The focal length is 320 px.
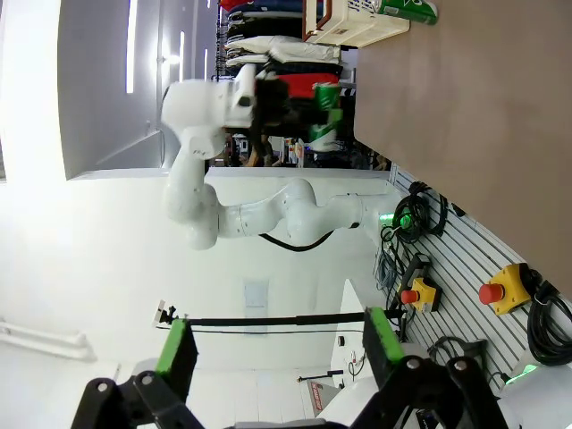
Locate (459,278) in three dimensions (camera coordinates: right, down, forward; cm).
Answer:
(43.6, 14.3, 72.0)

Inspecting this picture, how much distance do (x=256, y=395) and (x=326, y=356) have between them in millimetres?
655

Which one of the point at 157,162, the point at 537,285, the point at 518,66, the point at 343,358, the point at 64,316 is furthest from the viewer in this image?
the point at 157,162

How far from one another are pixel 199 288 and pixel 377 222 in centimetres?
145.4

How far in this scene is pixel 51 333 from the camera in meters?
2.189

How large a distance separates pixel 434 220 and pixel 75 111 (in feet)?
7.518

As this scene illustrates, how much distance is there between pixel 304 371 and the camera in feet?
8.221

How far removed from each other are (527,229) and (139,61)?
3.674 m

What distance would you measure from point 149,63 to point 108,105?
1224mm

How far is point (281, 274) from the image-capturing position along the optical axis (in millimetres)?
2088

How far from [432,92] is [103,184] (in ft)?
6.203

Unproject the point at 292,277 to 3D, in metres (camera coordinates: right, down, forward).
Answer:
(0.040, 0.370, 2.104)

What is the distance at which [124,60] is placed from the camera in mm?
2564

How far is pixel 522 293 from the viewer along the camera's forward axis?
45.5 centimetres

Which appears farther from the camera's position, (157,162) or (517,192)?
(157,162)

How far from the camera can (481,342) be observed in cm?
58.9

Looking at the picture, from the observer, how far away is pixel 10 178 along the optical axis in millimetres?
1690

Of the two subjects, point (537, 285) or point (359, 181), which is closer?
point (537, 285)

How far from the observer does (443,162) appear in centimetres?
57.5

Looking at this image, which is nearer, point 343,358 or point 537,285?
point 537,285

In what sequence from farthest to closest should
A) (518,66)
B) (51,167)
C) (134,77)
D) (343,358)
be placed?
(134,77), (51,167), (343,358), (518,66)

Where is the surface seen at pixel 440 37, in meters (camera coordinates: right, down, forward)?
(0.312, -0.375, 0.525)

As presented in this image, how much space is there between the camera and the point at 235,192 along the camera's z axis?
1889 mm
